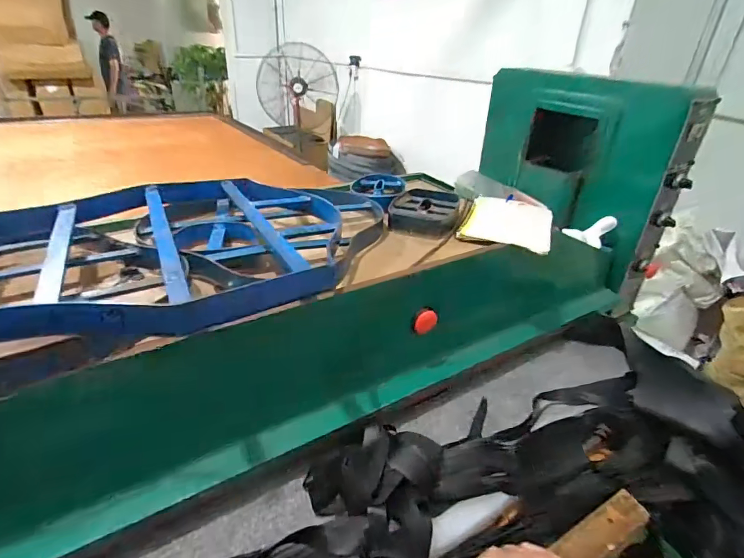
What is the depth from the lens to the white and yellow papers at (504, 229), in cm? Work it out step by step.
Edge pixels: (457, 230), (550, 248)
True size across the line of sight ≈ 16.8 cm
Size in pixels = √((550 − 457)² + (248 − 230)²) = 95 px
Focal length ≈ 420 px
Distance from the camera = focal length × true size ÷ size in pixels = 420 × 16.8 ÷ 95 = 74.3 cm
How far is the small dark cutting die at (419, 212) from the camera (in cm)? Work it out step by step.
Edge pixels: (388, 208), (460, 216)
True size across the line of sight ≈ 13.0 cm
Size in pixels = √((460 − 388)² + (216 − 208)²) = 72 px
Distance from the camera = focal length × true size ÷ size in pixels = 420 × 13.0 ÷ 72 = 75.8 cm
